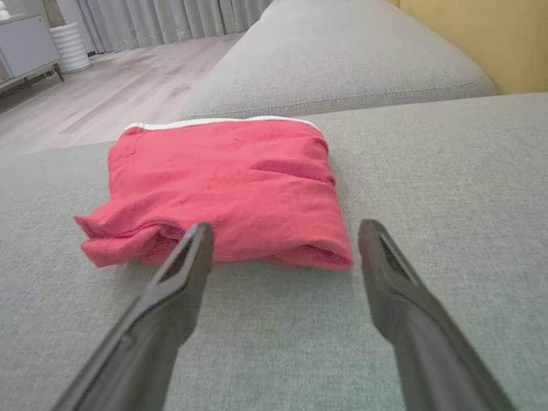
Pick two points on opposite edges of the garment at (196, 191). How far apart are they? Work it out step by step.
Actual size ≈ 14.9 cm
Edges: (110, 190), (335, 193)
Size in pixels = sqrt((335 - 110)^2 + (193 - 190)^2) = 225 px
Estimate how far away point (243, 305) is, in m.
0.196
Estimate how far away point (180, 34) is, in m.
3.527
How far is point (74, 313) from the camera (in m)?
0.210
